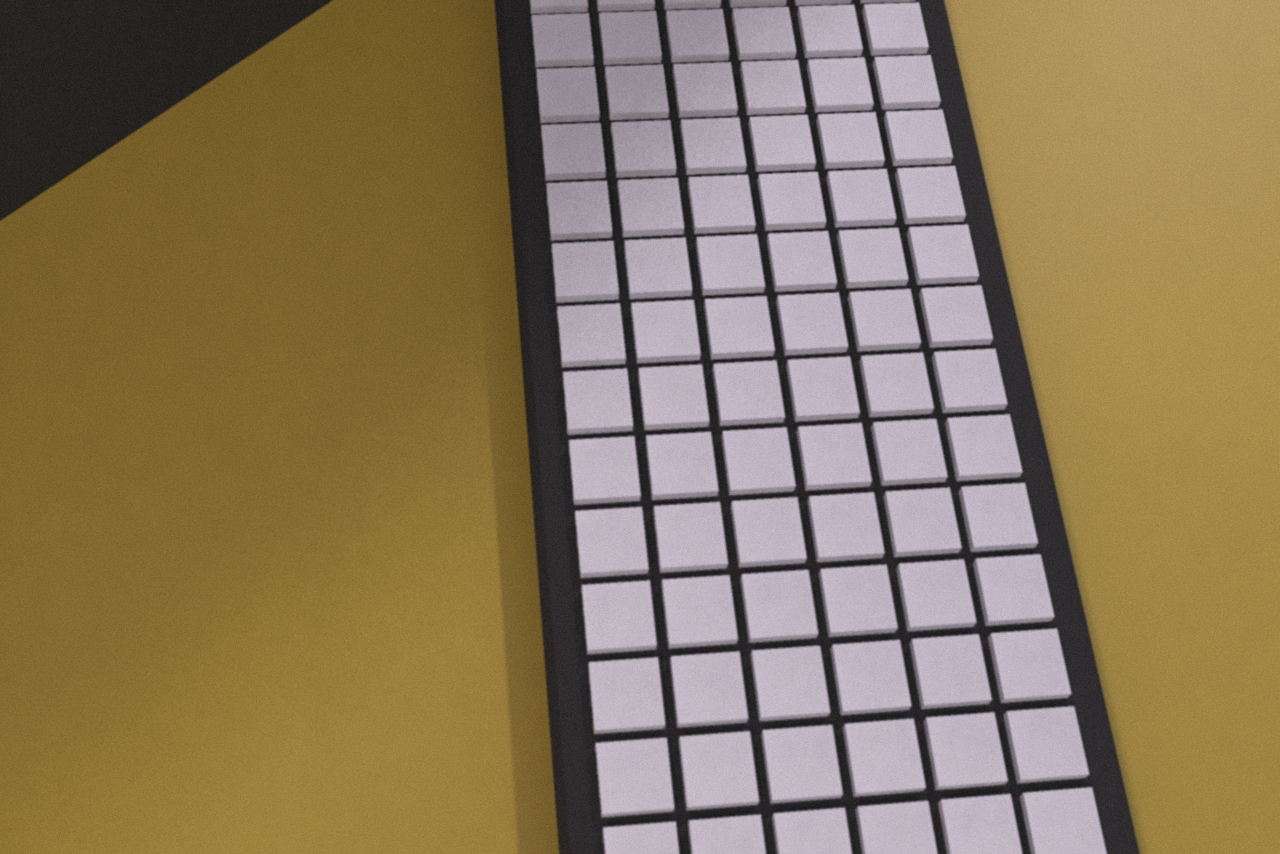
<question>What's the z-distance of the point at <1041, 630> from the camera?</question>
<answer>39.5 centimeters</answer>
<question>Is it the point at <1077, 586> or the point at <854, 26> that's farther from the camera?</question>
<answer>the point at <854, 26></answer>
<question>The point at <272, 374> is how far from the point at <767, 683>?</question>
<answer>15.1 centimeters</answer>
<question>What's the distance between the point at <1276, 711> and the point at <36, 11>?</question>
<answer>34.5 centimeters</answer>
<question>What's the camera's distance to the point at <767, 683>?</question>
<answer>38.4 centimeters</answer>
